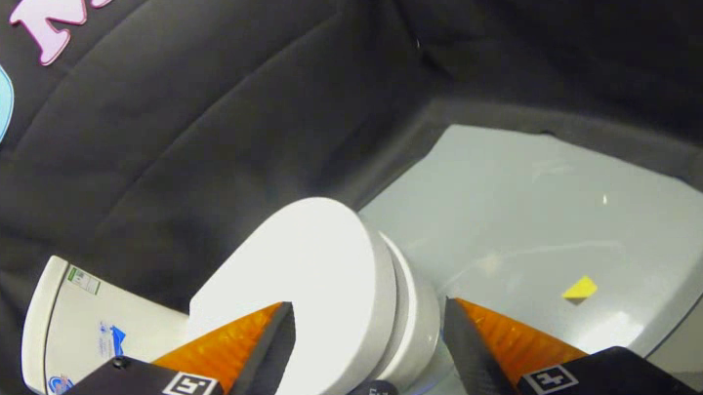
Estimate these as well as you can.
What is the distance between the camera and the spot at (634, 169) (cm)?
52.8 cm
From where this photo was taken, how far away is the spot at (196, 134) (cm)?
75.5 cm
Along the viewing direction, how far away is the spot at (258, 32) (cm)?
67.6 cm
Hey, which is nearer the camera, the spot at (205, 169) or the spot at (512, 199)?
the spot at (512, 199)
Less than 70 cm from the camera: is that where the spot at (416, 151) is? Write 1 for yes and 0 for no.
0
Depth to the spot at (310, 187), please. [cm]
99.7 cm
